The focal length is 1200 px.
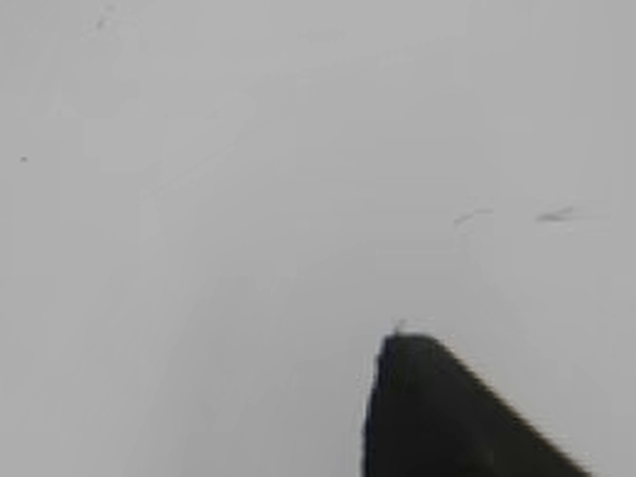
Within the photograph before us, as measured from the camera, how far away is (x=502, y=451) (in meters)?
0.10

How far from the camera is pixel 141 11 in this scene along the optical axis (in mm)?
447

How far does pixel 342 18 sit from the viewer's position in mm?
450

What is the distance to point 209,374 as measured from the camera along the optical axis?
0.38 meters

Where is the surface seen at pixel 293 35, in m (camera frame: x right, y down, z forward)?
(-0.009, -0.075, 0.445)

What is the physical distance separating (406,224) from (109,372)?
11.1 centimetres

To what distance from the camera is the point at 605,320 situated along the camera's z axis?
1.302ft

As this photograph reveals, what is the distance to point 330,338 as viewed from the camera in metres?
0.39

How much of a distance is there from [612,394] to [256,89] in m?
0.16

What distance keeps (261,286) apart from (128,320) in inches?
1.77

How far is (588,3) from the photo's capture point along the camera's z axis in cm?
45.8

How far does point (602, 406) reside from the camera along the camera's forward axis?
38.4cm

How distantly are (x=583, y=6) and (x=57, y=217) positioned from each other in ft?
0.68

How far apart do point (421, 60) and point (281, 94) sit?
5.2 centimetres

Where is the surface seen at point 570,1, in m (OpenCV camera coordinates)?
(0.092, -0.087, 0.459)

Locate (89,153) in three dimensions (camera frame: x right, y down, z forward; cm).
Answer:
(-8.0, -3.0, 41.6)

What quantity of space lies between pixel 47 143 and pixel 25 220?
0.03 metres

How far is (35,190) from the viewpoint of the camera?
40.7 centimetres
